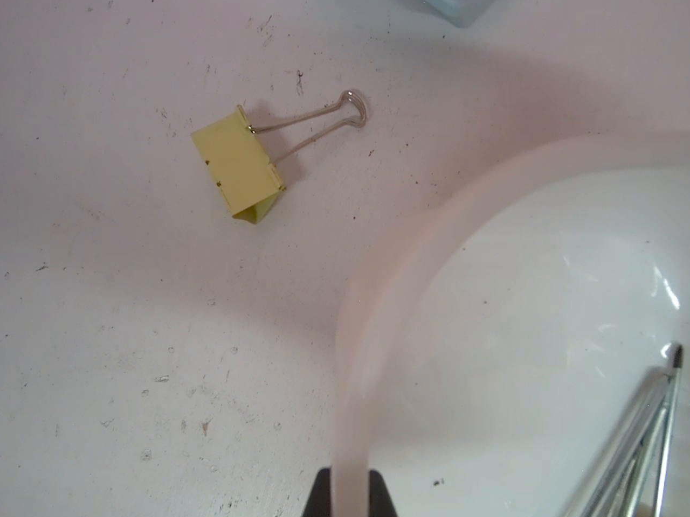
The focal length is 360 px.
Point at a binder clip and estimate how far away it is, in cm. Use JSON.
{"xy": [244, 172], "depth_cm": 19.3}
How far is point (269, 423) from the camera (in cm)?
19.8
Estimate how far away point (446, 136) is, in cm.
21.6
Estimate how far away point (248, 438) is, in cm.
19.7
